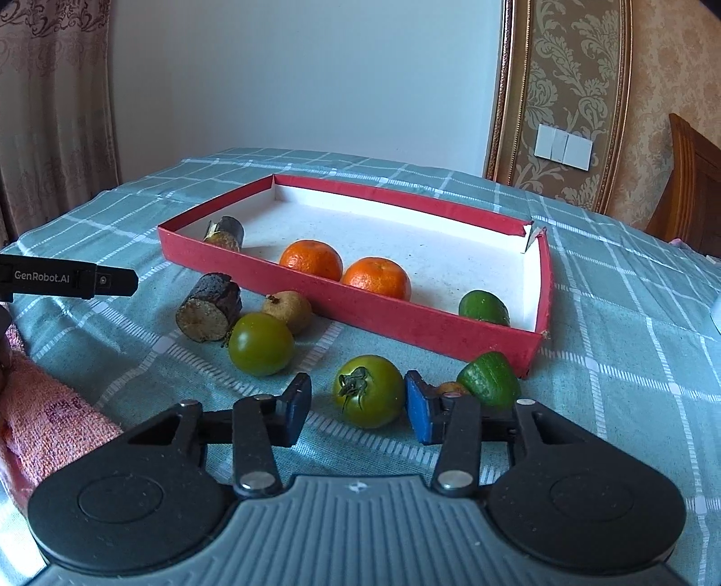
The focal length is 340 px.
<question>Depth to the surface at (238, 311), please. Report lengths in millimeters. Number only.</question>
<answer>208</answer>
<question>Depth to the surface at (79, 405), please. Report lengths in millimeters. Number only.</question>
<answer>126</answer>
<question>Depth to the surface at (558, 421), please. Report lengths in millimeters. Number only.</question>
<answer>72</answer>
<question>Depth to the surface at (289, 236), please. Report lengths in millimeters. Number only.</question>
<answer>320</answer>
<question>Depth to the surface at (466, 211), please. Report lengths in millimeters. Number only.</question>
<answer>331</answer>
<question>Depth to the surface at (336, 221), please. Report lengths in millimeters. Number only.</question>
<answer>356</answer>
